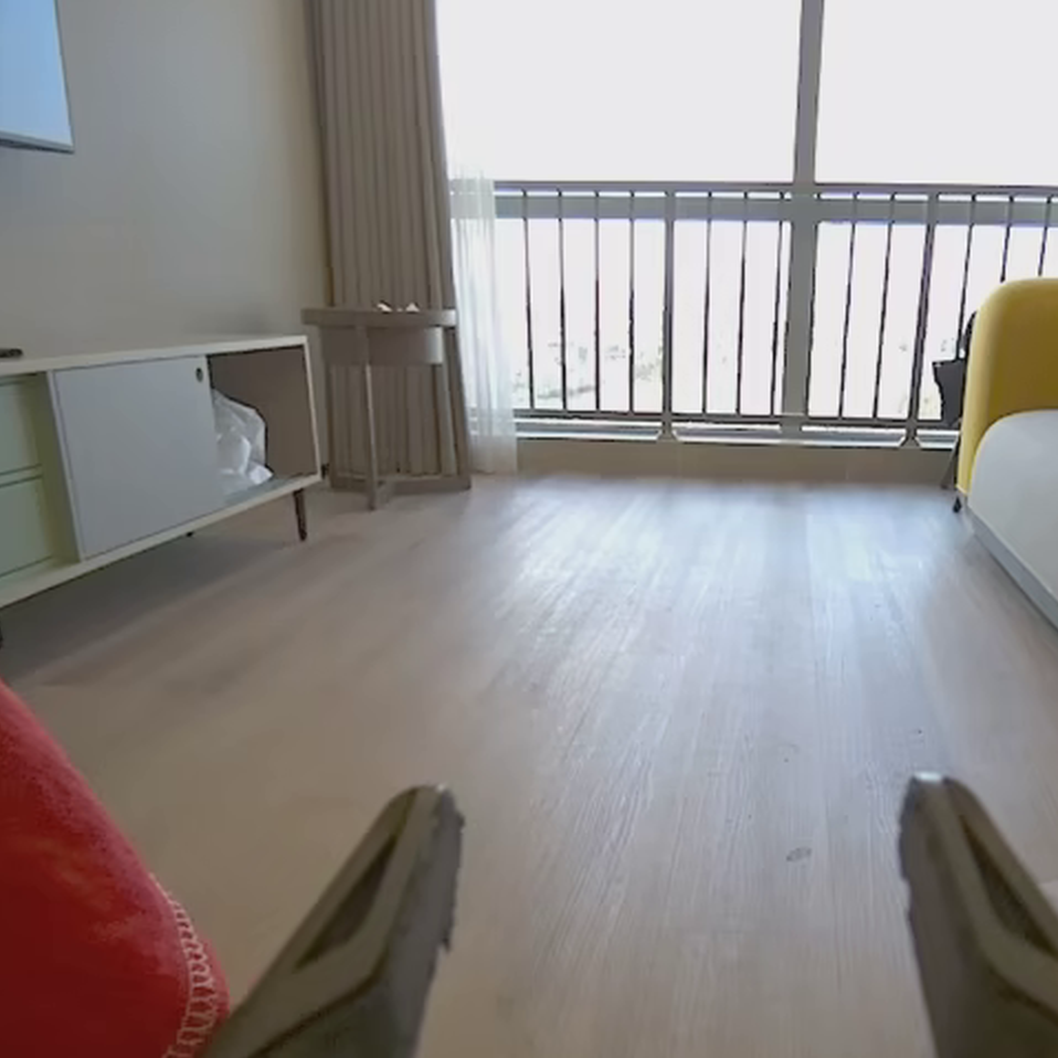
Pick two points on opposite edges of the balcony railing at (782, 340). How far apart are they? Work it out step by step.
Real span ≈ 80.0 cm
Endpoints: (781, 428), (784, 185)
Apparent span = √((784 − 781)² + (428 − 185)²) = 243 px
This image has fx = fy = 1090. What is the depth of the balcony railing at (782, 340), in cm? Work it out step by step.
Distance = focal length × real span ÷ apparent span = 1090 × 80.0 ÷ 243 = 358.8 cm
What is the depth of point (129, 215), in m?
2.46
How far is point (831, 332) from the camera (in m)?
3.75
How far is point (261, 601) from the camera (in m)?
2.21
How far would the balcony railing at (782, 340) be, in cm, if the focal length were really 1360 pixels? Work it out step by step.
Distance = focal length × real span ÷ apparent span = 1360 × 80.0 ÷ 243 = 447.7 cm
